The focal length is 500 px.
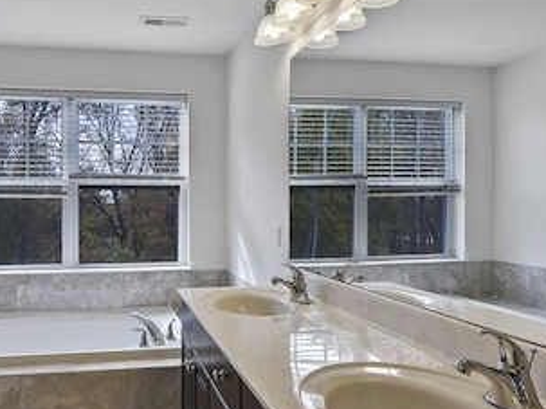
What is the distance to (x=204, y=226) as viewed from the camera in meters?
3.60

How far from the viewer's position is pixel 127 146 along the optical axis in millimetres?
3511

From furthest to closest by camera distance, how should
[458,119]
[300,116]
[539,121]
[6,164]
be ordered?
[6,164], [300,116], [458,119], [539,121]

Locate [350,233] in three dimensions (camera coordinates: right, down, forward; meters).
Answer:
(0.27, 0.11, 1.94)

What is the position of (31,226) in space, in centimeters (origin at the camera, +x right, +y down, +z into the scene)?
(-171, 15, 329)

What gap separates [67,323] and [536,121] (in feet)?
9.19

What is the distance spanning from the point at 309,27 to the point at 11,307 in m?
2.55

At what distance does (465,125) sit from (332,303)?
0.86 metres

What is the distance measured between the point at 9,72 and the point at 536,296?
128 inches

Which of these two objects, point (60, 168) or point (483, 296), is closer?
point (483, 296)

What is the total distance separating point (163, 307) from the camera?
11.2ft

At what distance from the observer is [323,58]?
6.75 feet

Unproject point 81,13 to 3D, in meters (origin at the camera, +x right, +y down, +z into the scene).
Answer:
(-1.09, -1.07, 2.75)

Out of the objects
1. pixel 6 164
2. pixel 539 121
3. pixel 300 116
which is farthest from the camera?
pixel 6 164

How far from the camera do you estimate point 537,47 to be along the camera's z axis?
1388mm

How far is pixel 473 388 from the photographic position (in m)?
1.12

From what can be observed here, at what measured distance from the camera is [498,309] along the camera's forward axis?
1391 mm

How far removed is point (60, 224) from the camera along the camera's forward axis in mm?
3353

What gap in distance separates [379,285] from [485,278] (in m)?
0.41

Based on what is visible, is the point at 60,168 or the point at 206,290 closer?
the point at 206,290

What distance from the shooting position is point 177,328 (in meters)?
2.92

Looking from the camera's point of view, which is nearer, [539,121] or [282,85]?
[539,121]

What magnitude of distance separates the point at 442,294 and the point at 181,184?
2.42 m
